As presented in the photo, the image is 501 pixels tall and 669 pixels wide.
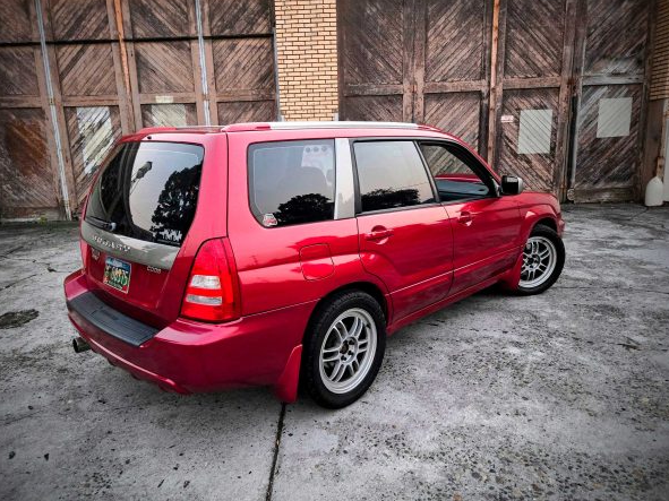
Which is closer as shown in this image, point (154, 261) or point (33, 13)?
point (154, 261)

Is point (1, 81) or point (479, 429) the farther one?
point (1, 81)

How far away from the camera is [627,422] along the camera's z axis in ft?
8.75

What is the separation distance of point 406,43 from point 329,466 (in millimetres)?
8573

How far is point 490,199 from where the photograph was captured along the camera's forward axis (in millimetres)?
3837

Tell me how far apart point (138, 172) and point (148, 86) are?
24.5 ft

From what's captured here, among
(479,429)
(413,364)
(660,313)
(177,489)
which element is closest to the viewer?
(177,489)

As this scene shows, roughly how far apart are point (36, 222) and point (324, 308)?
9.08m

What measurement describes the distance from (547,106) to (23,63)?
1048 centimetres

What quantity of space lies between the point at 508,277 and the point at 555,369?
1.23 meters

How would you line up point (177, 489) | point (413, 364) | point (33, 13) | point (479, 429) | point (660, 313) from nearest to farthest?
point (177, 489) → point (479, 429) → point (413, 364) → point (660, 313) → point (33, 13)

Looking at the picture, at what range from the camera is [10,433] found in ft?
8.65

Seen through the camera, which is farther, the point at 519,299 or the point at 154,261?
the point at 519,299

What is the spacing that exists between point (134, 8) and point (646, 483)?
10172 mm

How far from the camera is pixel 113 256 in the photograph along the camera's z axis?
2.56 meters

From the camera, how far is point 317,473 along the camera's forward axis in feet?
7.57

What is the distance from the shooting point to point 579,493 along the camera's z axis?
2.16 m

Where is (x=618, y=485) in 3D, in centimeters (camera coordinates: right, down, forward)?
(135, 112, 221)

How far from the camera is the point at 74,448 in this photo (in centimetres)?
250

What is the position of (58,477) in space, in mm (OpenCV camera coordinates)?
(-1398, 1152, 2289)

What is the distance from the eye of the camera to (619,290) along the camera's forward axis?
4.80 m

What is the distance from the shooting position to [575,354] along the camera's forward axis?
11.3 feet

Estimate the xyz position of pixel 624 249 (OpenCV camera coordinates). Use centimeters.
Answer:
(400, -2, 642)
